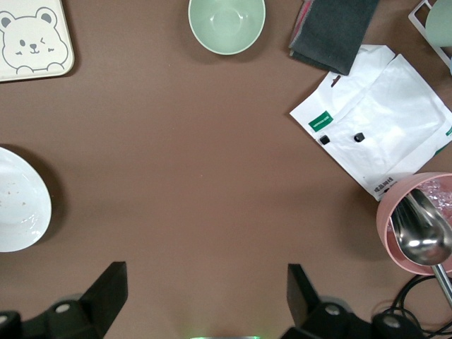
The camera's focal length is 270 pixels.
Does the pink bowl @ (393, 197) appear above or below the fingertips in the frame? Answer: Above
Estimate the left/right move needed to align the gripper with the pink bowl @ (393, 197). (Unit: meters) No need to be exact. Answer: Right: 0.31 meters
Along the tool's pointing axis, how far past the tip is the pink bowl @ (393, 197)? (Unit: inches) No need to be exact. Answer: 13 inches
